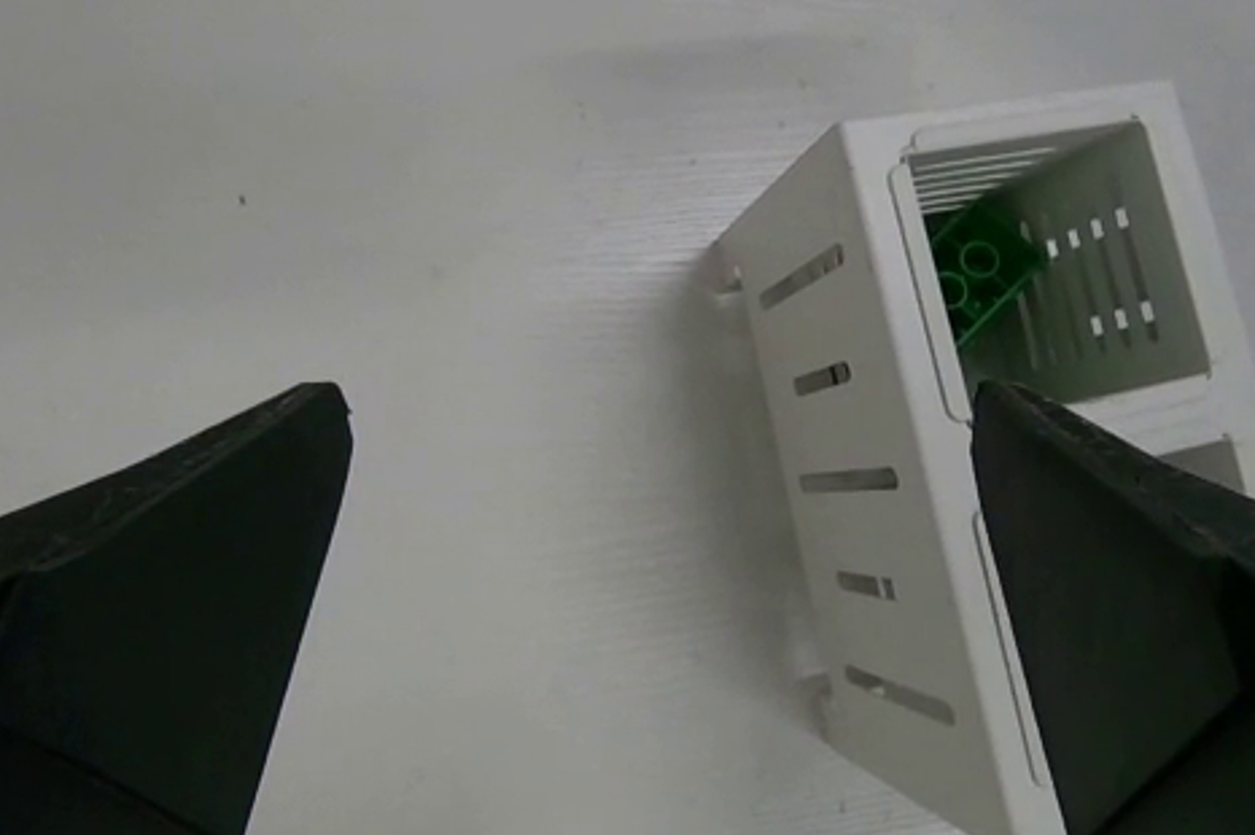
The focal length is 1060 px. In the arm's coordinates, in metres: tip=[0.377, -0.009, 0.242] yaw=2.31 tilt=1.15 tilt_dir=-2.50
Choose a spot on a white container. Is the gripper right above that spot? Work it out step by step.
White container: at (1127, 329)
Spot straight below the gripper: (541, 498)
Offset right in the picture ≈ 0.168 m
Offset up in the picture ≈ 0.045 m
Picture right, in the arm's axes = (cos(yaw), sin(yaw)) = (cos(2.31), sin(2.31)) = (-0.674, 0.739)
Picture up, in the arm's axes = (-sin(yaw), cos(yaw)) = (-0.739, -0.674)
Move = offset right · picture right + offset up · picture up = 0.168 · (-0.674, 0.739) + 0.045 · (-0.739, -0.674) = (-0.146, 0.094) m
Goal = tip + move = (0.377, -0.009) + (-0.146, 0.094) = (0.231, 0.085) m
Length of the move = √((-0.146)² + 0.094²) = 0.174 m
Lined up (within 0.02 m)? 0.174 ≥ 0.02, so no
